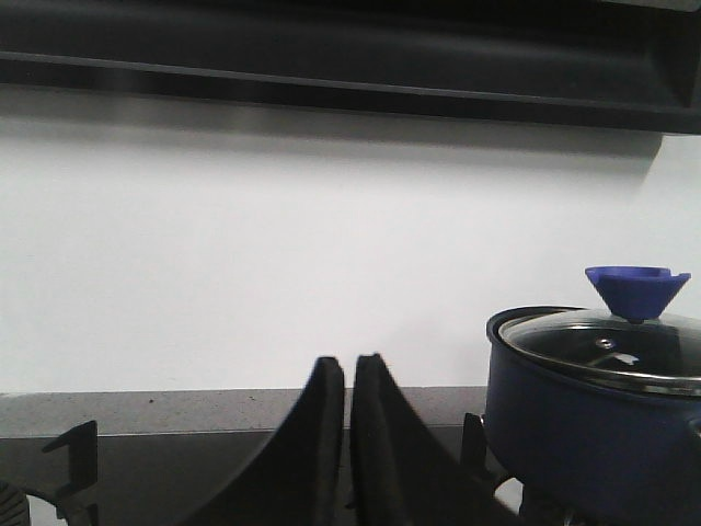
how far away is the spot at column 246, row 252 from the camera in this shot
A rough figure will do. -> 56 centimetres
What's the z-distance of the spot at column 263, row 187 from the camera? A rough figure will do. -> 55 centimetres
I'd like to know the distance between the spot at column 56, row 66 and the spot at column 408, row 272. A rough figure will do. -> 38 centimetres
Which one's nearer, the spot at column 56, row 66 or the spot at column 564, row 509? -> The spot at column 564, row 509
